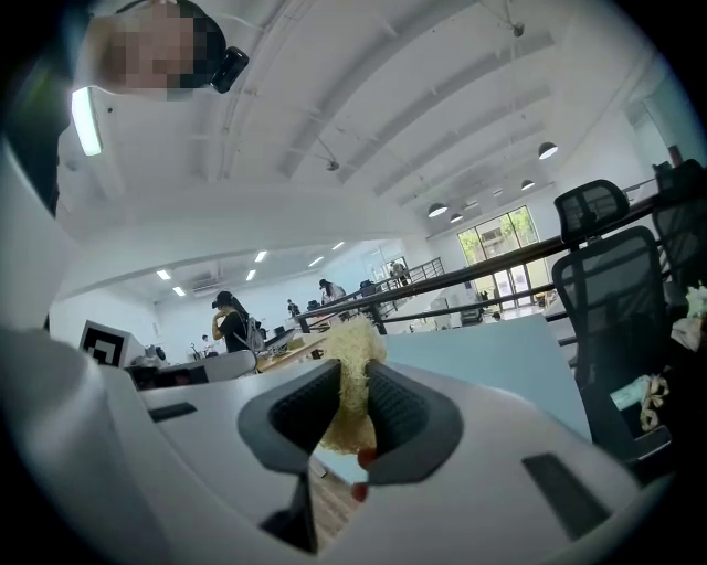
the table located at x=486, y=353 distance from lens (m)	0.5
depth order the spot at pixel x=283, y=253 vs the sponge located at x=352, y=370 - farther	spot at pixel x=283, y=253
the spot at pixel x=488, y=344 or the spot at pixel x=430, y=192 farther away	spot at pixel x=430, y=192
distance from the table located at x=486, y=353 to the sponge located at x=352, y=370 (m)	0.6
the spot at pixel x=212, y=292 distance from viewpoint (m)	4.7
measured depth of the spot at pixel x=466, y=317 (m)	5.4
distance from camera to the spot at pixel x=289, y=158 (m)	2.5
